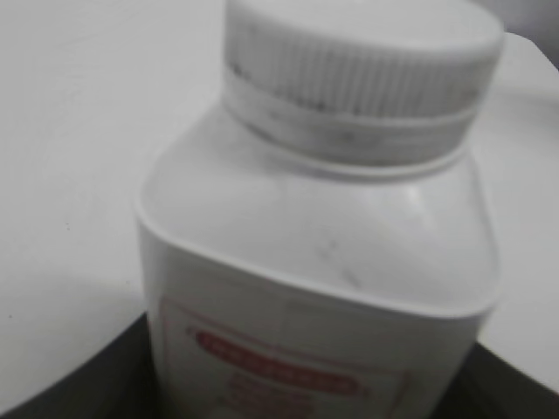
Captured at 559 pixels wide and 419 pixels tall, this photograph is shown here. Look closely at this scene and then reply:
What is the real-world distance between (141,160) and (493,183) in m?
0.20

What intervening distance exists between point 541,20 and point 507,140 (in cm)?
32.9

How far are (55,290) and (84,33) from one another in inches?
10.96

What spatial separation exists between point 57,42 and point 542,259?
1.174ft

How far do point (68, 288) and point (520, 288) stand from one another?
0.18 meters

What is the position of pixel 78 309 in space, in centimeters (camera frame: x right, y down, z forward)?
(-6.9, 3.9, 14.9)

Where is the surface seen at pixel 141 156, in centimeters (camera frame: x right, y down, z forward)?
(-7.5, -2.1, 23.2)

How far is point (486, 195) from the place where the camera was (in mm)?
241

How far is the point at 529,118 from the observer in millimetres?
329

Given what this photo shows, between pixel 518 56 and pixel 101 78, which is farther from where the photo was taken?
pixel 518 56

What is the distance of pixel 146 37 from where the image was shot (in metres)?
0.37

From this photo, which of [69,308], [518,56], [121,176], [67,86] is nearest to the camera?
[69,308]

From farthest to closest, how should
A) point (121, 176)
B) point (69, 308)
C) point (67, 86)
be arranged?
point (67, 86) > point (121, 176) > point (69, 308)

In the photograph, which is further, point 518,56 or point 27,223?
point 518,56

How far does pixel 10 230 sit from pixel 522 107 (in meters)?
0.35

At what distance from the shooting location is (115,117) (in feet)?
0.86

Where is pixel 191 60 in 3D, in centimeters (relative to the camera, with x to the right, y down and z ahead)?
(-7.1, -10.9, 34.9)

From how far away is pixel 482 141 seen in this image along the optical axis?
0.955 feet

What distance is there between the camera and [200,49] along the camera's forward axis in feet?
1.22

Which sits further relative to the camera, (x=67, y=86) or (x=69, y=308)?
(x=67, y=86)

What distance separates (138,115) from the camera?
26.7 cm

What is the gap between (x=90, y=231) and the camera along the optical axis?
18.0 cm

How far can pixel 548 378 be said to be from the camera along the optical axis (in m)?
0.15
